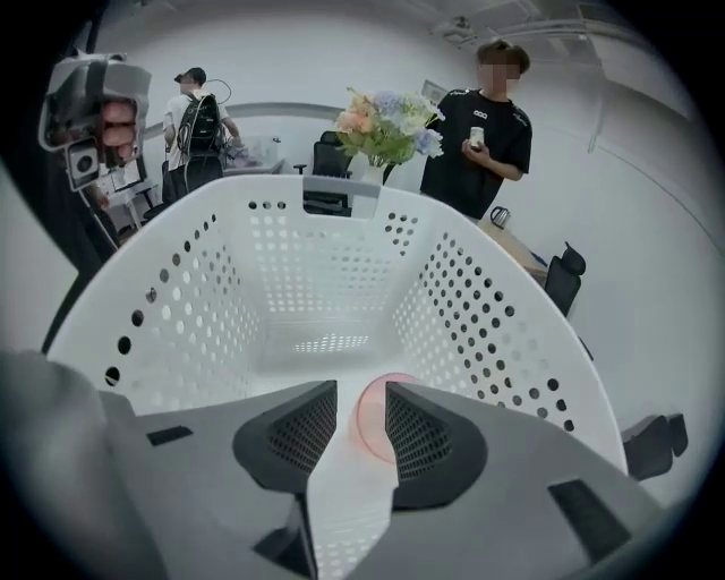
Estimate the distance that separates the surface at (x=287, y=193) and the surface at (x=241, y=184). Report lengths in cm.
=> 4.8
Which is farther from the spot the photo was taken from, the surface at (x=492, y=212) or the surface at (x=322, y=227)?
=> surface at (x=492, y=212)
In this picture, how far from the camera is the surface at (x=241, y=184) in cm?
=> 13.1
